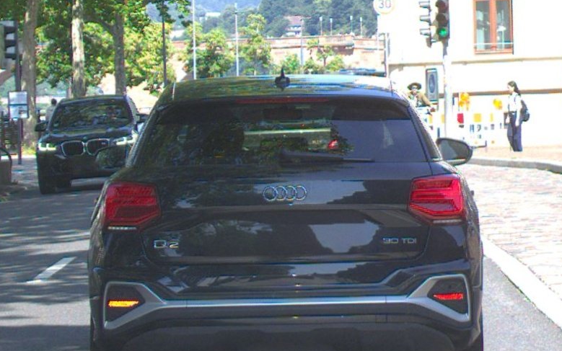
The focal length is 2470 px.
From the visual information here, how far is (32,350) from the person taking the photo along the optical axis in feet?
46.4

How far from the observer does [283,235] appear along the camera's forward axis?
10.4m

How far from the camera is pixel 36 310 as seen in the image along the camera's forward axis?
55.2 ft

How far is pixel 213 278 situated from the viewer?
34.3 feet

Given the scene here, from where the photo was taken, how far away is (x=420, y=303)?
33.9 ft

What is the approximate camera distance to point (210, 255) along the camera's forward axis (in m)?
10.4

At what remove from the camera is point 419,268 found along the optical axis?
1038 centimetres

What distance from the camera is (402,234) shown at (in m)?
10.4

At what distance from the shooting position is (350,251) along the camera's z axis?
1038 centimetres
